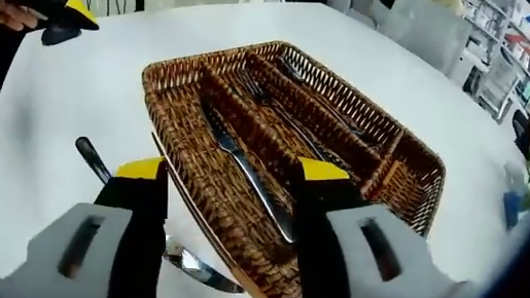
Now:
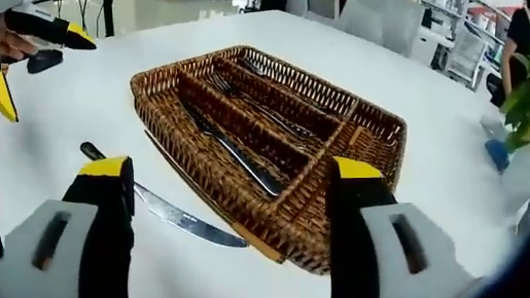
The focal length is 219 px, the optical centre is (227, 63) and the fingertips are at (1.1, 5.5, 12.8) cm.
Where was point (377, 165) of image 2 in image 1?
[404, 212]
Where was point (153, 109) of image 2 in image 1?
[162, 113]
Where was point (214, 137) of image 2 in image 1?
[232, 155]
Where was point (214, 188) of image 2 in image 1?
[220, 222]
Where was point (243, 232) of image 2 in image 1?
[243, 280]
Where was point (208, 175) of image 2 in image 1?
[215, 204]
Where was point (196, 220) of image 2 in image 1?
[194, 257]
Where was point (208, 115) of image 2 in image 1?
[230, 125]
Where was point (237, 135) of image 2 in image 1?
[260, 157]
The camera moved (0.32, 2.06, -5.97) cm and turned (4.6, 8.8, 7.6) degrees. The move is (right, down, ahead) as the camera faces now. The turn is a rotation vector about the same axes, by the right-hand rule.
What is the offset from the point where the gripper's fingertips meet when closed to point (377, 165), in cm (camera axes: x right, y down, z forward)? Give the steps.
Same point in image 1: (404, 212)
Lens distortion: too large to triangulate
Estimated depth: about 22.4 cm
Right of the camera: about 20.8 cm
Down from the camera: about 14.2 cm
From the fingertips = (right, down, depth) - fingertips = (20.8, 14.2, 22.4) - (1.1, 5.5, 12.8) = (19.7, 8.7, 9.6) cm
Is that point where the fingertips would close? no
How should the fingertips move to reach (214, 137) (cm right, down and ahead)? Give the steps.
Same point in image 1: (232, 155)
Lens distortion: small
Corrected for the turn = (232, 155) rotated by (-4.6, -8.8, -7.6) degrees = (212, 178)
Parallax in y = 178 - 137 = 41 px
Pixels from centre = 178 - 63 = 115 px
Depth = (focal length * move down - pixels from centre * move ahead) / parallax = (219 * 2.06 - 115 * (-5.97)) / 41 = (451.14 - (-686.55)) / 41 = 1137.69 / 41 = 27.7 cm
Right of the camera: about -1.7 cm
Down from the camera: about 9.8 cm
From the fingertips = (right, down, depth) - fingertips = (-1.7, 9.8, 27.7) - (1.1, 5.5, 12.8) = (-2.8, 4.3, 14.9) cm
Is that point where the fingertips would close? no
